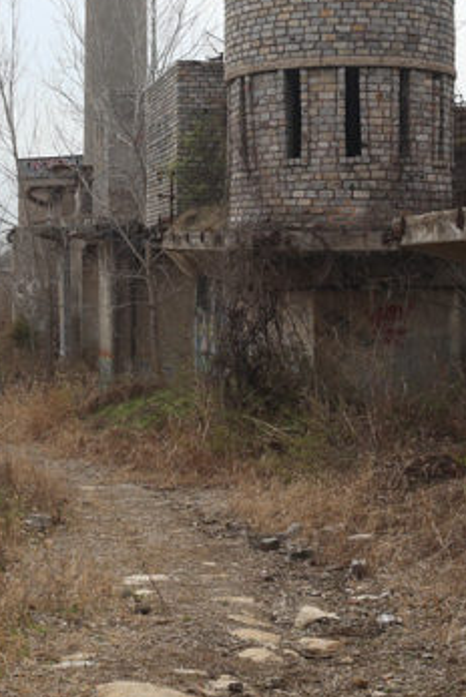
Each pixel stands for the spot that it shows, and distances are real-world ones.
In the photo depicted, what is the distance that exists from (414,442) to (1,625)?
15.9ft

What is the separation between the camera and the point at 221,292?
13.4 meters

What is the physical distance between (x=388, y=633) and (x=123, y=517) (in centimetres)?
387

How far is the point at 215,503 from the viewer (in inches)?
403

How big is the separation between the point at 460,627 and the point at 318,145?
7271mm

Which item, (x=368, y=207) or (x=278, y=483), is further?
(x=368, y=207)

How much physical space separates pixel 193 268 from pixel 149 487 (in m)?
4.69

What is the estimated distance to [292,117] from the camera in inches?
501

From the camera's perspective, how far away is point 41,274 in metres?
24.6

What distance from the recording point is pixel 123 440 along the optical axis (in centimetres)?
1332

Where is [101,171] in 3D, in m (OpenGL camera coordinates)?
(-2.52, 3.38, -21.06)

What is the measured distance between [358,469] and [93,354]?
11.8 metres

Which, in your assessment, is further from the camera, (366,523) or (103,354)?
(103,354)

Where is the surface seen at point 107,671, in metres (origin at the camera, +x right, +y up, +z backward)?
(-0.62, -1.58, -5.59)

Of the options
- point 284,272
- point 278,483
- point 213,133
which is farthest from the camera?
point 213,133

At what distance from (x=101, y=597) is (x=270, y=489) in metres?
3.38

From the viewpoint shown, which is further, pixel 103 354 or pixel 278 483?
pixel 103 354

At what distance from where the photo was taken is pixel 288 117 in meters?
12.6

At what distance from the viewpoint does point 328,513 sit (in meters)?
8.79

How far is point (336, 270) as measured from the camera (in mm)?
12297

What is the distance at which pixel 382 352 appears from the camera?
12448 millimetres

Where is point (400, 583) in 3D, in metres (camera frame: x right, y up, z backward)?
(1.03, -1.44, -7.12)

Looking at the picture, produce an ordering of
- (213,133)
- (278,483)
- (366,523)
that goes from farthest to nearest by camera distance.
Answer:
(213,133) → (278,483) → (366,523)
